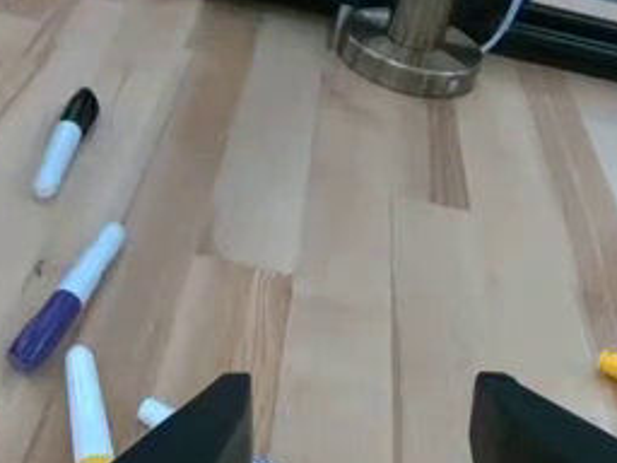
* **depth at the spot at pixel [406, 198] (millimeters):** 406
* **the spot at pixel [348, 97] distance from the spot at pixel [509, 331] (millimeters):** 201
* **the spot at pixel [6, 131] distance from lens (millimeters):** 381
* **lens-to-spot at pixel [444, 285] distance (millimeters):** 357
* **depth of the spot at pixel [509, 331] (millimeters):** 341
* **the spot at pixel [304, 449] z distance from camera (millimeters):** 268
